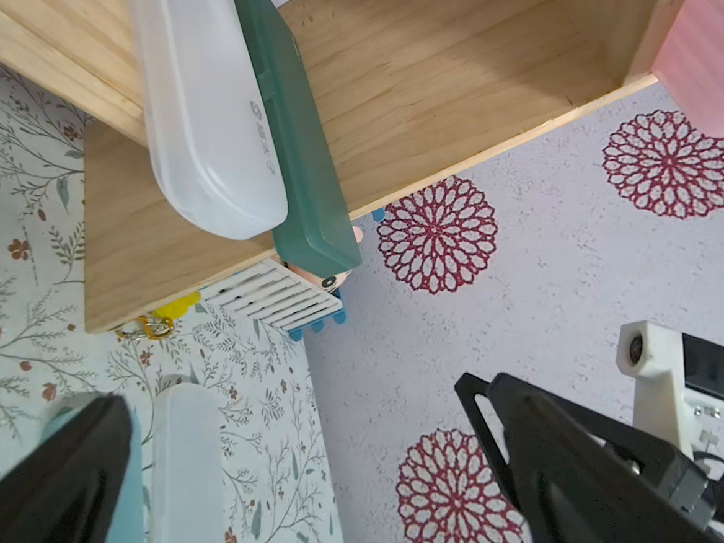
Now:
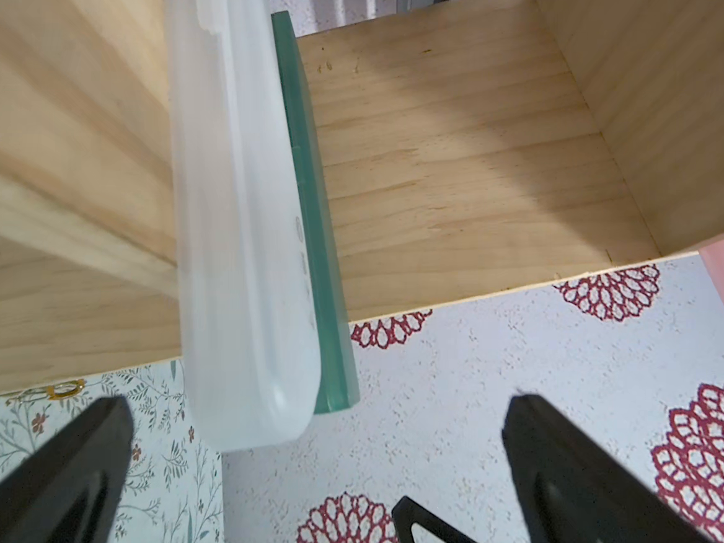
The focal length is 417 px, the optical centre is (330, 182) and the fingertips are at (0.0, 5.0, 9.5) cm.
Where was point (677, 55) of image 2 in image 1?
out of view
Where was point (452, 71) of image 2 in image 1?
out of view
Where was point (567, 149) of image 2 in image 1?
[522, 21]
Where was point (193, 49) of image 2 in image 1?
out of view
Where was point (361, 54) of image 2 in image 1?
[335, 0]
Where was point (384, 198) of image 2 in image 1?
[367, 109]
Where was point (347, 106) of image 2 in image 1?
[329, 45]
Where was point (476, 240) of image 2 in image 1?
[448, 120]
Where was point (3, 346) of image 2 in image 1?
[106, 291]
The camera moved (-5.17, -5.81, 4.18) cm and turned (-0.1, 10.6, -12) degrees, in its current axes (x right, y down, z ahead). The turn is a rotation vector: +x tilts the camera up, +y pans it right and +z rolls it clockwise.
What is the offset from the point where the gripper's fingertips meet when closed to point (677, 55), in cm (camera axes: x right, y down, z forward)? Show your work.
Match in image 1: out of view, so can't triangulate
Depth by eye ≈ 18.7 cm
Right of the camera ≈ 15.6 cm
Down from the camera ≈ -5.3 cm
From the fingertips = (right, down, depth) − fingertips = (15.6, -5.3, 18.7) − (0.0, 5.0, 9.5) = (15.6, -10.3, 9.2) cm
Would the fingertips close on that exact spot? no
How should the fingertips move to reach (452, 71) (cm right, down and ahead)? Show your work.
Match in image 1: out of view, so can't triangulate
Depth by eye ≈ 27.8 cm
Right of the camera ≈ 8.1 cm
Down from the camera ≈ -6.9 cm
From the fingertips = (right, down, depth) − fingertips = (8.1, -6.9, 27.8) − (0.0, 5.0, 9.5) = (8.1, -11.9, 18.3) cm
Would the fingertips close on that exact spot? no
